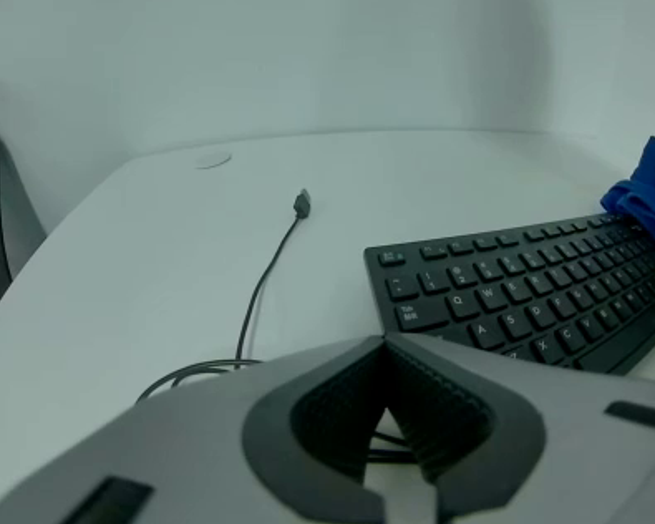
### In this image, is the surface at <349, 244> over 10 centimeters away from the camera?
Yes

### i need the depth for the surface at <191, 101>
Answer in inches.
13.9 inches

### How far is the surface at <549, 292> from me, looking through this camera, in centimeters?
11.7 centimeters

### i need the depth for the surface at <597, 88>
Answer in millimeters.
300 millimeters

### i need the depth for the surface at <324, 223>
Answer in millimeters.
221 millimeters

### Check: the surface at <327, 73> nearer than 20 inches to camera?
Yes

